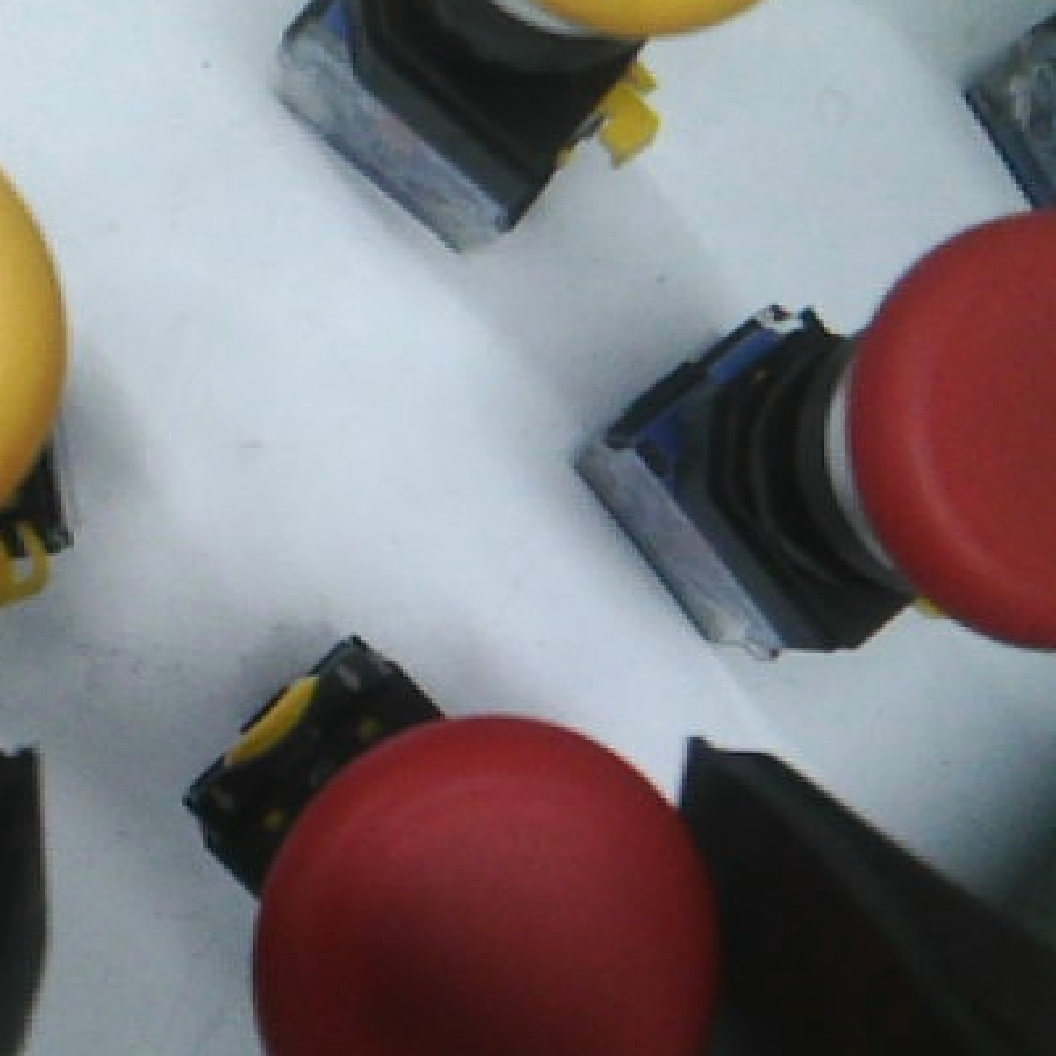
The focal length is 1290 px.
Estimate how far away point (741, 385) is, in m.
0.15
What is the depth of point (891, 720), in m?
0.19
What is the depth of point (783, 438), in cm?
13.7
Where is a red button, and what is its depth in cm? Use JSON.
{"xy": [485, 936], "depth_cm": 10.0}
